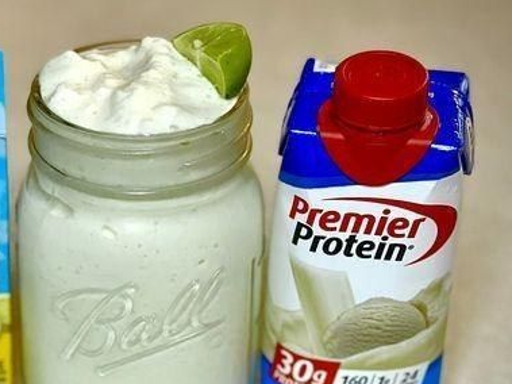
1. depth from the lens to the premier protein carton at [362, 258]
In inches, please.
25.2 in
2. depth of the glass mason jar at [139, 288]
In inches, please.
25.4 in
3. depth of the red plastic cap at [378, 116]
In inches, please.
24.3 in
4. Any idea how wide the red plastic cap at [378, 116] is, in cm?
3.7 cm
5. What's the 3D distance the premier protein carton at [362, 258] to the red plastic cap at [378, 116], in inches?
1.9 in
